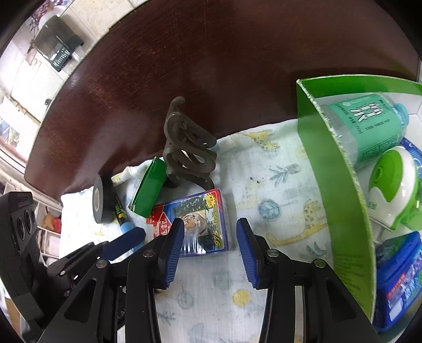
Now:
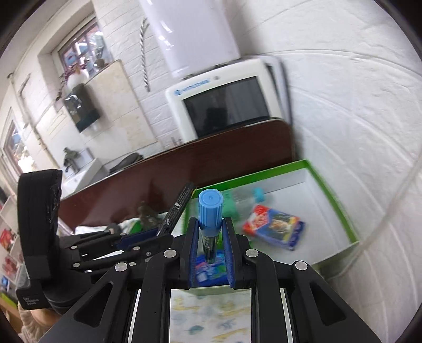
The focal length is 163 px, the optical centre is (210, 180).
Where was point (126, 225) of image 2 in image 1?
[130, 178]
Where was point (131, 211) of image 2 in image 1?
[137, 149]
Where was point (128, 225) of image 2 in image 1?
[133, 178]
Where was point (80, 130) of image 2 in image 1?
[58, 70]
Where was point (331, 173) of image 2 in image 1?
out of view
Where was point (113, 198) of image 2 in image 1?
[92, 124]
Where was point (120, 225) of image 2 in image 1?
[119, 181]
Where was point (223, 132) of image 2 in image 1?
out of view
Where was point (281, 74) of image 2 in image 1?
out of view
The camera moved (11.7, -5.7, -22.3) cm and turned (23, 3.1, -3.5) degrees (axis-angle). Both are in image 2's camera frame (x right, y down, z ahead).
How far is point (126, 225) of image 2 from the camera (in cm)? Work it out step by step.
Same point in image 1: (130, 178)
Lens distortion: too large to triangulate
Depth by eye ≈ 41.4 cm
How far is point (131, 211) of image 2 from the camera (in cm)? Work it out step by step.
Same point in image 1: (137, 149)
Lens distortion: too large to triangulate
Depth by eye ≈ 39.4 cm
